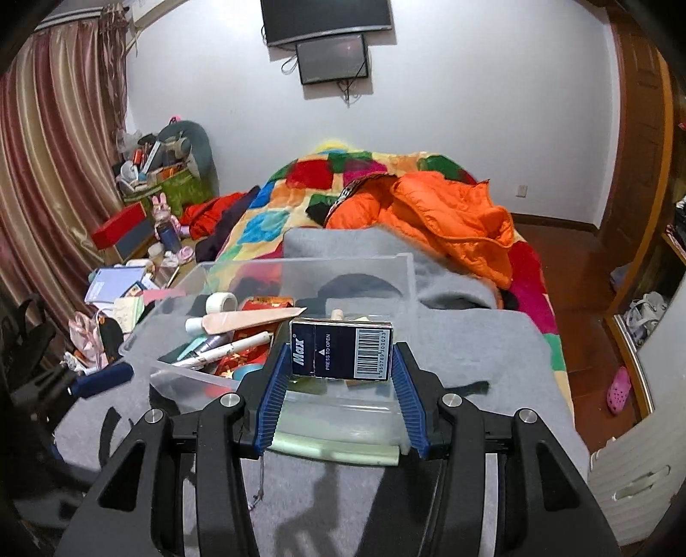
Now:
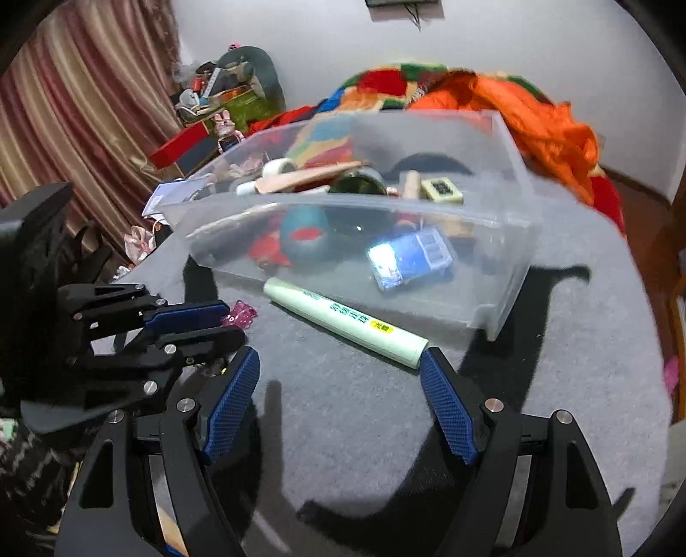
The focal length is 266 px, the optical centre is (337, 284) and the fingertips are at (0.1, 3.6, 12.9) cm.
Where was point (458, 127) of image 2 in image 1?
[374, 261]
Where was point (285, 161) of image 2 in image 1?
[226, 296]
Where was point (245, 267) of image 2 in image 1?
[205, 402]
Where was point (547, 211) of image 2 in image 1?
[456, 329]
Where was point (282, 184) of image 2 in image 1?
[227, 328]
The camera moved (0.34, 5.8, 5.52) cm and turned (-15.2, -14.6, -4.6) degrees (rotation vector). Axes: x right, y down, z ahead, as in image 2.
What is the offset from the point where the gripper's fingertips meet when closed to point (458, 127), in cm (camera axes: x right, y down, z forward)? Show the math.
Same point in image 1: (374, 261)
Lens distortion: too large to triangulate
Depth ≈ 17.3 cm
Right of the camera ≈ 9.9 cm
Down from the camera ≈ -12.9 cm
From the fingertips = (right, down, depth) - fingertips = (9.9, -12.9, 17.3) - (0.1, 3.6, 12.9) = (9.8, -16.5, 4.4) cm
Would closing now pinch that exact spot? no
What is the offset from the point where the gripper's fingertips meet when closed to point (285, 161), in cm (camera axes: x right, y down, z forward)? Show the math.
Same point in image 1: (226, 296)
Lens distortion: too large to triangulate
Depth ≈ 26.2 cm
Right of the camera ≈ -5.7 cm
Down from the camera ≈ -13.3 cm
From the fingertips = (right, down, depth) - fingertips = (-5.7, -13.3, 26.2) - (0.1, 3.6, 12.9) = (-5.8, -16.9, 13.3) cm
Would closing now pinch that exact spot? no
